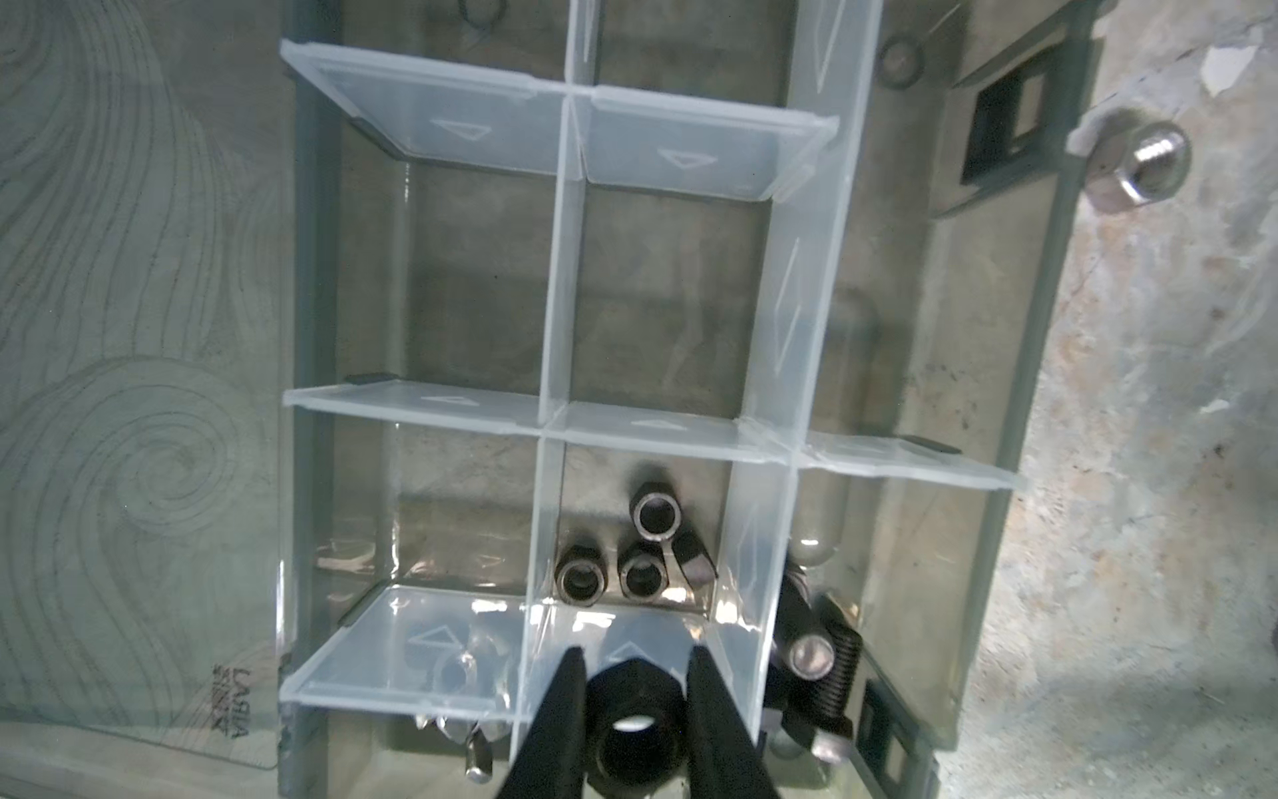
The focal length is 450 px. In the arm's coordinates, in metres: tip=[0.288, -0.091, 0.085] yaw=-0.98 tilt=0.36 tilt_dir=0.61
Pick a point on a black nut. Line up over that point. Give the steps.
Black nut: at (632, 752)
Spot straight below the gripper: (627, 668)
Offset right in the image ≈ 0.001 m
Offset up in the image ≈ -0.008 m
Image right, in the arm's axes = (cos(yaw), sin(yaw)) = (cos(-0.98), sin(-0.98)) = (0.557, -0.830)
Image up, in the arm's axes = (-sin(yaw), cos(yaw)) = (0.830, 0.557)
Move = offset right · image right + offset up · image up = 0.001 · (0.557, -0.830) + (-0.008) · (0.830, 0.557) = (-0.006, -0.005) m
Goal = tip + move = (0.288, -0.091) + (-0.006, -0.005) = (0.282, -0.096) m
Length of the move = √((-0.006)² + (-0.005)²) = 0.008 m
Lined up before the move (within 0.02 m)? 0.008 < 0.02, so yes
